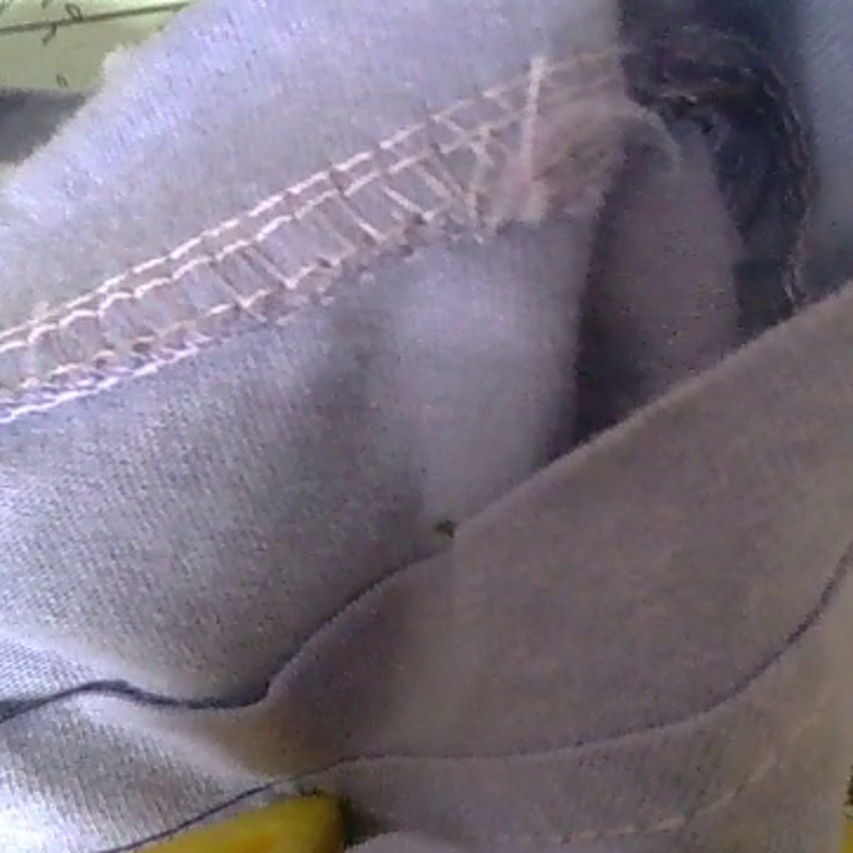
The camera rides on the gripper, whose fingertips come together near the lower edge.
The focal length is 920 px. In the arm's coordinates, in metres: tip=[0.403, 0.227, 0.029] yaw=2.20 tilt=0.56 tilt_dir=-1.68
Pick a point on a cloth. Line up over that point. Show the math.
Cloth: pixel (446, 406)
Where the gripper would land: (520, 833)
Offset right in the image: about -0.002 m
Offset up in the image: about 0.043 m
Image right, in the arm's axes = (cos(yaw), sin(yaw)) = (cos(2.20), sin(2.20)) = (-0.589, 0.808)
Image up, in the arm's axes = (-sin(yaw), cos(yaw)) = (-0.808, -0.589)
Move = offset right * image right + offset up * image up = -0.002 * (-0.589, 0.808) + 0.043 * (-0.808, -0.589) = (-0.034, -0.027) m
Target = tip + move = (0.403, 0.227) + (-0.034, -0.027) = (0.369, 0.200) m
Length of the move = sqrt((-0.034)^2 + (-0.027)^2) = 0.043 m
Lined up already (within 0.02 m)? 0.043 >= 0.02, so no
